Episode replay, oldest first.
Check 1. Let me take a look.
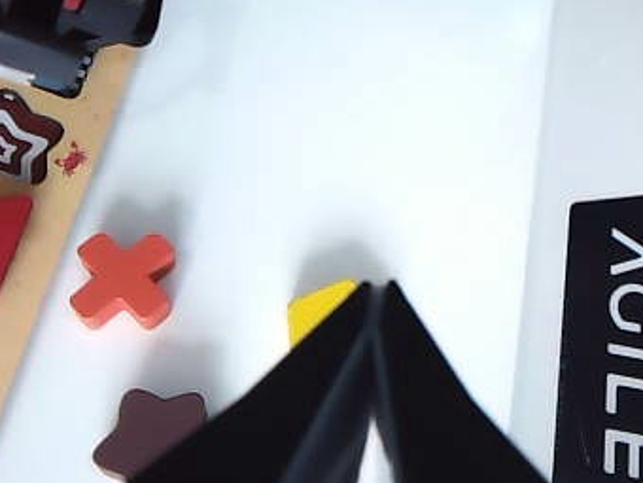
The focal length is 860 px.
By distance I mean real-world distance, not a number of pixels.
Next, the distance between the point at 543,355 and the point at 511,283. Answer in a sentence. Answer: The actual distance between the point at 543,355 and the point at 511,283 is close to 69 mm.
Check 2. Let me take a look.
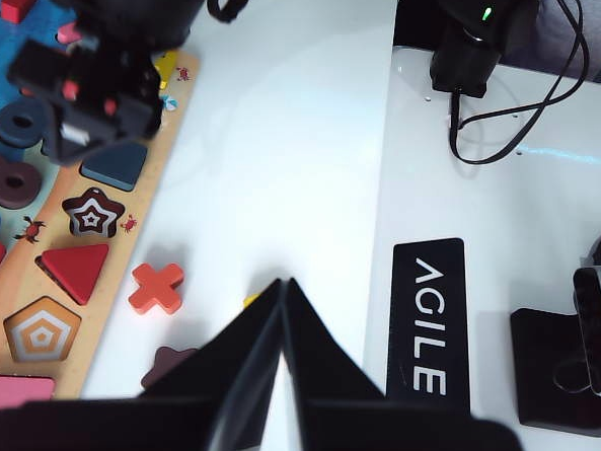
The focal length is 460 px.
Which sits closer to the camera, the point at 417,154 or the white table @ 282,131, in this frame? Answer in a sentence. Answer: Comparing the point at 417,154 with the white table @ 282,131, the nearer to the camera is the white table @ 282,131.
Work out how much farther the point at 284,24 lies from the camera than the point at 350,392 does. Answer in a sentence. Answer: The distance from the camera to the point at 284,24 exceeds that to the point at 350,392 by 523 mm.
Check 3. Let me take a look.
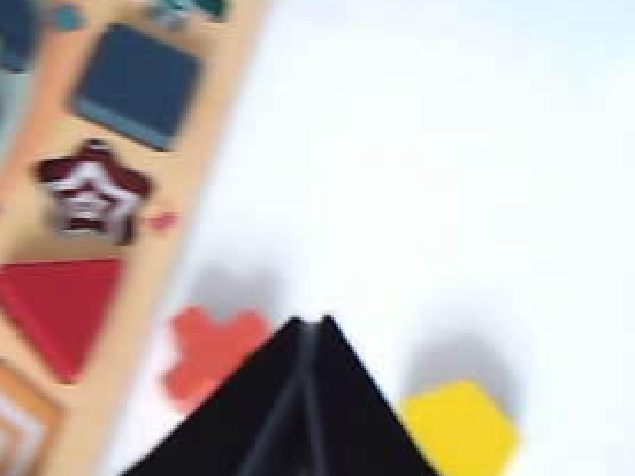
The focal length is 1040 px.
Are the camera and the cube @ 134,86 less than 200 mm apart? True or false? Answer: False
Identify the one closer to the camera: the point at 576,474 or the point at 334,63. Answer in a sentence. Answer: Of the point at 576,474 and the point at 334,63, the shallower in depth is the point at 576,474.
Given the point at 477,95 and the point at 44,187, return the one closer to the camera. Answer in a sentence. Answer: Checking the point at 477,95 against the point at 44,187, the one with less depth is the point at 44,187.
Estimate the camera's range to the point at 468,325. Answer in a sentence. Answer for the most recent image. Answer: The camera's distance to the point at 468,325 comes out to 431 mm.
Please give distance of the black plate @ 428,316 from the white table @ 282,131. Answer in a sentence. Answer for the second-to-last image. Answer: The direct distance between the black plate @ 428,316 and the white table @ 282,131 works out to 252 mm.
